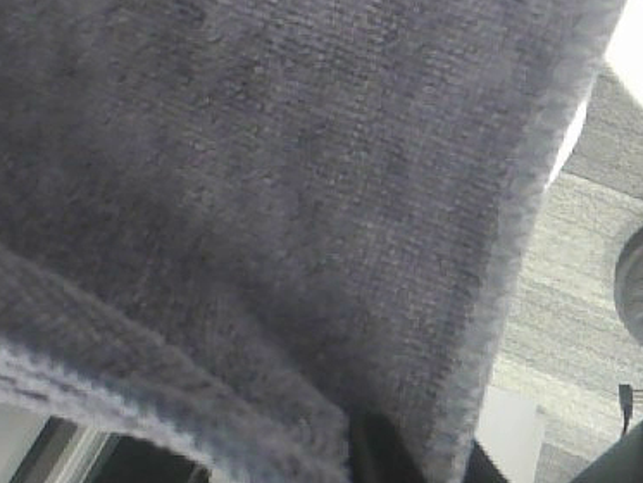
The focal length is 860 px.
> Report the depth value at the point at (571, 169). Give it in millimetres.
Looking through the camera, the point at (571, 169) is about 1231 millimetres away.
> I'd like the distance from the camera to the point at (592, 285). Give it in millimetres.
The range from the camera to the point at (592, 285) is 1426 millimetres.
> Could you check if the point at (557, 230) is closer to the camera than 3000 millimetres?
yes
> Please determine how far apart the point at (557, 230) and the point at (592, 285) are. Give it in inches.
The vector from the point at (557, 230) to the point at (592, 285) has a length of 5.7 inches.
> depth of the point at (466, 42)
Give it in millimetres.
From where the picture was taken, the point at (466, 42) is about 143 millimetres away.
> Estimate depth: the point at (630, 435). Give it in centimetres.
In camera coordinates, the point at (630, 435) has a depth of 22.4 centimetres.
